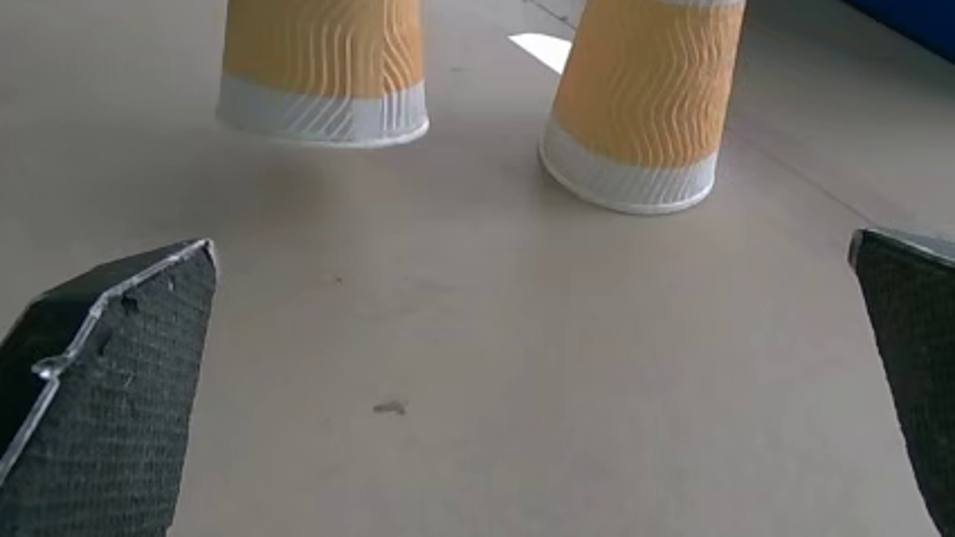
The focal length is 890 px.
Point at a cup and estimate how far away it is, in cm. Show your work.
Pixel: (639, 108)
Opposite edges: (567, 61), (728, 90)
Apparent size = sqrt((728 - 567)^2 + (90 - 61)^2) = 164 px
Physical size ≈ 5.9 cm
Distance = focal length * physical size / apparent size = 890 * 5.9 / 164 = 32.0 cm
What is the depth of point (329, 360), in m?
0.25
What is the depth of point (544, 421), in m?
0.24
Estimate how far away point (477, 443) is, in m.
0.23
